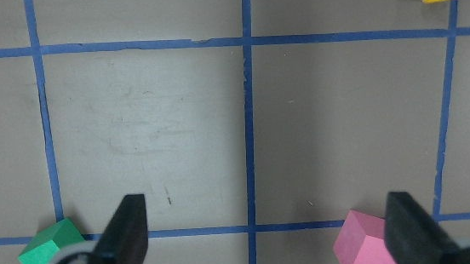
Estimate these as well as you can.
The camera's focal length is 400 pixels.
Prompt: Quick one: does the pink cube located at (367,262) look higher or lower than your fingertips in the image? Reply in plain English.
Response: In the image, the pink cube located at (367,262) appears lower than the fingertips.

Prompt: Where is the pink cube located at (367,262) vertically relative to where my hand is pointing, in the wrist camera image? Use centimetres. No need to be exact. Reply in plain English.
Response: In gripper coordinates, the vertical delta from the gripper's pointing axis to the pink cube located at (367,262) is 20 centimetres down.

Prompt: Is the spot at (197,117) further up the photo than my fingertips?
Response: Yes.

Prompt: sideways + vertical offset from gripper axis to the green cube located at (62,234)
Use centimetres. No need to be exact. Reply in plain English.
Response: The in-plane displacement from the gripper axis to the green cube located at (62,234) amounts to 22 centimetres to the left and 18 centimetres down.

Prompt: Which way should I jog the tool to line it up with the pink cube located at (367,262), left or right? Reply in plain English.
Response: The pink cube located at (367,262) lies to the gripper's right.

